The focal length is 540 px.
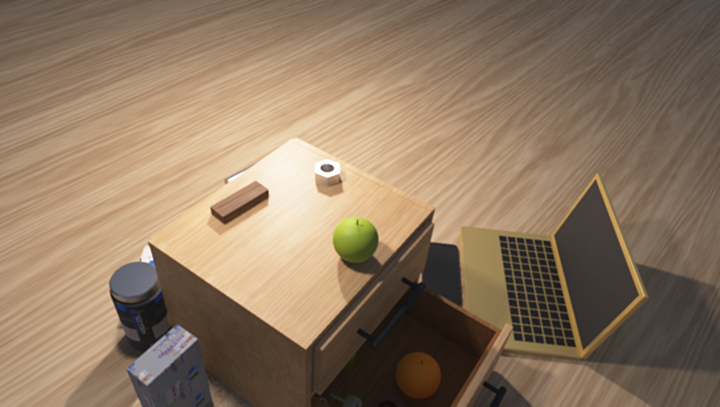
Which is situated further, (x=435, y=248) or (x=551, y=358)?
(x=435, y=248)

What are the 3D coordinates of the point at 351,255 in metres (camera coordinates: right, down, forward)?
(-0.011, 0.069, 0.718)

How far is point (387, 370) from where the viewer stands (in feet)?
2.984

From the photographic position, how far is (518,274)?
1091 millimetres

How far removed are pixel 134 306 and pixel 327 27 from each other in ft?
4.330

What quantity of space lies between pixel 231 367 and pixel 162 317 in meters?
0.151

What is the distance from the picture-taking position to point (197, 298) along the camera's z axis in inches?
29.83

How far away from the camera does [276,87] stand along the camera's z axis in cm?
156.7

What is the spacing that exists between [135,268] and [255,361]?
0.260 m

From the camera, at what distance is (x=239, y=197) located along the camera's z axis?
80.7 cm

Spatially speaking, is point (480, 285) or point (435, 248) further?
point (435, 248)

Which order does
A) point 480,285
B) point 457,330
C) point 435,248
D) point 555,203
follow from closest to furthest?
point 457,330, point 480,285, point 435,248, point 555,203

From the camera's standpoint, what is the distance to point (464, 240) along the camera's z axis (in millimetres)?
1151

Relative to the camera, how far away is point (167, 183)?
4.046 feet

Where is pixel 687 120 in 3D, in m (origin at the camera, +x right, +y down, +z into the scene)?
(0.963, -0.244, 1.595)

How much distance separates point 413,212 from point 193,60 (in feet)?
3.605

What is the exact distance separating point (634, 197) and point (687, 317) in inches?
13.81

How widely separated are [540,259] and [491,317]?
20.1 cm

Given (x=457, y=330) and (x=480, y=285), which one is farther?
(x=480, y=285)

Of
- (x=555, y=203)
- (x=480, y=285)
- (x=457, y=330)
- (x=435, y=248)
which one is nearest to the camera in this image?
(x=457, y=330)

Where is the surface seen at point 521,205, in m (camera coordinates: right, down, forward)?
(0.377, 0.005, 1.265)

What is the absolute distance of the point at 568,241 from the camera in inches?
43.42

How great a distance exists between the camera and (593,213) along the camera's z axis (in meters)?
1.037
